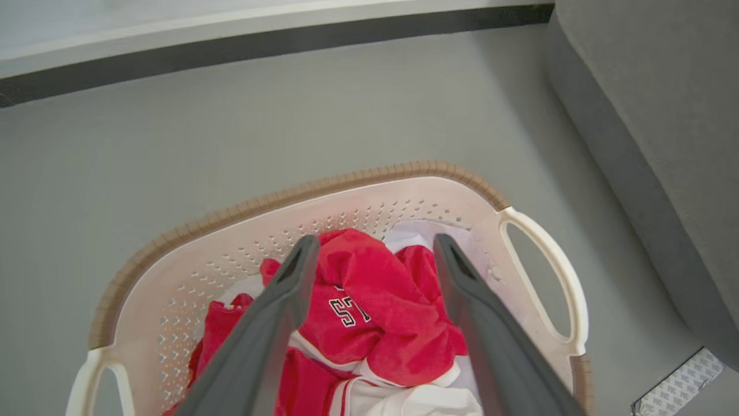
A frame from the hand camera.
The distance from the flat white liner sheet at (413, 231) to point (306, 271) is 216 millimeters.
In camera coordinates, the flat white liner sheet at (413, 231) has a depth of 298 millimeters.
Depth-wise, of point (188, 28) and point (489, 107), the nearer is point (188, 28).
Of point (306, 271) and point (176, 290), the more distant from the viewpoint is point (176, 290).
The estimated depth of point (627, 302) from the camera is 378 millimeters.
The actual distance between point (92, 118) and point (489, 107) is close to 567 millimeters.
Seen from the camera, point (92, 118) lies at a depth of 351 millimeters.
